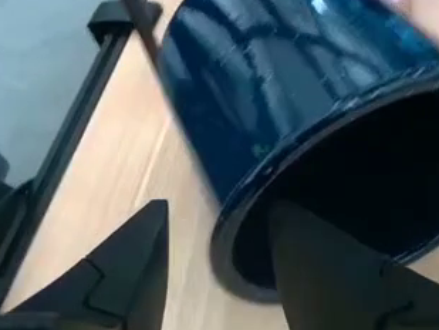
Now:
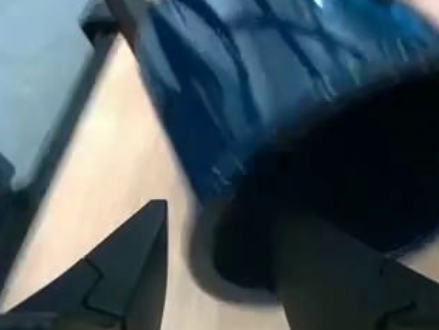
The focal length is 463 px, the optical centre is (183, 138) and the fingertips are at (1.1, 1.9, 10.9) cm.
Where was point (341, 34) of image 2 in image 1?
[354, 49]
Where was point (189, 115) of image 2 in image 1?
[207, 119]
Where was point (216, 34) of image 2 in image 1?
[231, 42]
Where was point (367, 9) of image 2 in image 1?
[379, 28]
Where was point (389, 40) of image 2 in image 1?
[399, 57]
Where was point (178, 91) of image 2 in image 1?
[195, 95]
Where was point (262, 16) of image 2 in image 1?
[276, 27]
